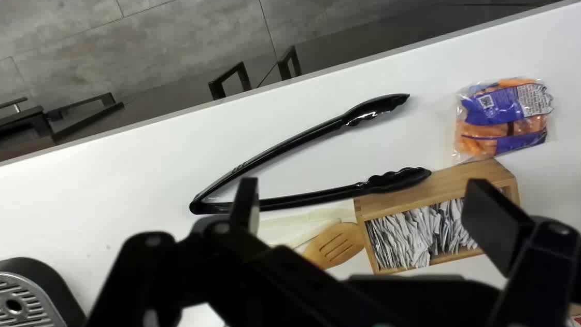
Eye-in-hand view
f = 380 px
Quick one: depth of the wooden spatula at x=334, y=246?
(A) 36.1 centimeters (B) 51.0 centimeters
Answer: (B) 51.0 centimeters
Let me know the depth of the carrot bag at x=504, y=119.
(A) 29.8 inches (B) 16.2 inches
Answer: (B) 16.2 inches
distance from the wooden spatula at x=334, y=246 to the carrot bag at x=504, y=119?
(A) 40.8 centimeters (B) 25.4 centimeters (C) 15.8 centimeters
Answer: (B) 25.4 centimeters
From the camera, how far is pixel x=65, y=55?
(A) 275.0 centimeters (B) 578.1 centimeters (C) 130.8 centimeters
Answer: (C) 130.8 centimeters
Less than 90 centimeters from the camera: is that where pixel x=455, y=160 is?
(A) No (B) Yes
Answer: (B) Yes
